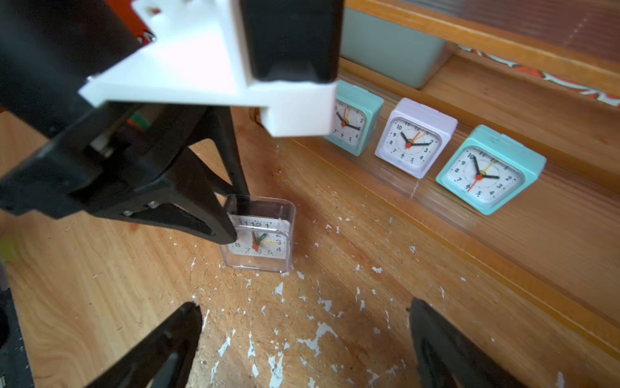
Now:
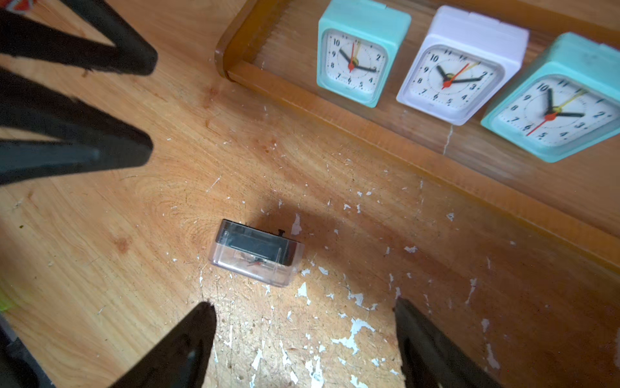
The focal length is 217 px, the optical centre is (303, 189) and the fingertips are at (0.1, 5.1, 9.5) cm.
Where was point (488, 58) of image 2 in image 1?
[431, 129]
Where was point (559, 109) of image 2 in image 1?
[484, 173]
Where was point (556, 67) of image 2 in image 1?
[474, 141]
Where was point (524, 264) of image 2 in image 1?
[473, 299]
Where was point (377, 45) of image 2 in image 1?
[361, 111]
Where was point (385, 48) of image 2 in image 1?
[365, 114]
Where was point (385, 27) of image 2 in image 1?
[366, 101]
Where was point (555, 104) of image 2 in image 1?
[480, 169]
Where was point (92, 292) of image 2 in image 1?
[94, 258]
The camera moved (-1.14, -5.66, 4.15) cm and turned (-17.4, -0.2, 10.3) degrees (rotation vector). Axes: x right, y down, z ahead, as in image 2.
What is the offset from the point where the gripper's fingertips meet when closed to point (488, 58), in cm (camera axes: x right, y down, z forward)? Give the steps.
In image 1: (431, 129)
Lens distortion: small
Corrected for the turn = (431, 129) rotated by (17.4, 0.2, -10.3) degrees = (432, 21)
Parallax in x = 432 - 488 = -56 px
Pixels from centre = 432 - 303 = 129 px
Depth = (focal length * move right - pixels from centre * move ahead) / parallax = (217 * (-1.14) - 129 * 4.15) / (-56) = (-247.38 - 535.35) / (-56) = -782.73 / (-56) = 14.0 cm
Right of the camera ≈ 12.0 cm
Down from the camera ≈ -7.9 cm
Offset = (right, down, depth) - fingertips = (12.0, -7.9, 14.0) - (0.1, 5.1, 9.5) = (11.9, -13.0, 4.5) cm
Between the fingers? no
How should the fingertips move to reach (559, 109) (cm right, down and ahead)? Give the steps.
In image 1: (484, 173)
Lens distortion: small
Corrected for the turn = (484, 173) rotated by (17.4, 0.2, -10.3) degrees = (491, 66)
Parallax in x = 491 - 559 = -68 px
Pixels from centre = 491 - 303 = 188 px
Depth = (focal length * move right - pixels from centre * move ahead) / parallax = (217 * (-1.14) - 188 * 4.15) / (-68) = (-247.38 - 780.2) / (-68) = -1027.58 / (-68) = 15.1 cm
Right of the camera ≈ 17.9 cm
Down from the camera ≈ -5.1 cm
Offset = (right, down, depth) - fingertips = (17.9, -5.1, 15.1) - (0.1, 5.1, 9.5) = (17.8, -10.2, 5.6) cm
Between the fingers? no
